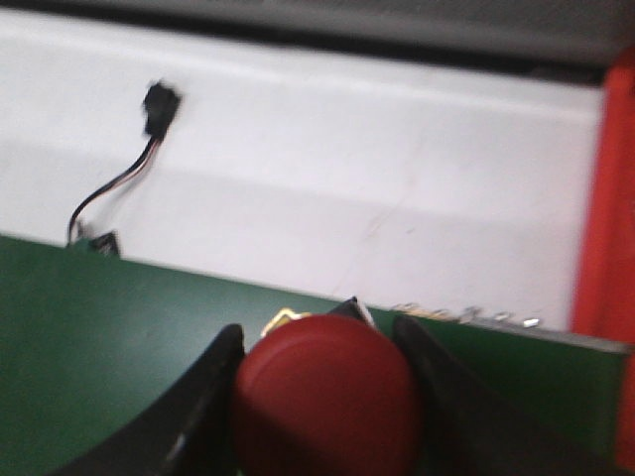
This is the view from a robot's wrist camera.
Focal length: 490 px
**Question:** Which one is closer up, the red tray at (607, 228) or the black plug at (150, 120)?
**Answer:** It's the red tray.

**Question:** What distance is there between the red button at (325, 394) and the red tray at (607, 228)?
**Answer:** I'd say 10.9 inches.

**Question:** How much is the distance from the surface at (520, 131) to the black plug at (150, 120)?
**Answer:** Straight line: 10.1 inches.

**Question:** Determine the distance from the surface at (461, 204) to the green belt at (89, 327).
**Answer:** It comes to 9.1 inches.

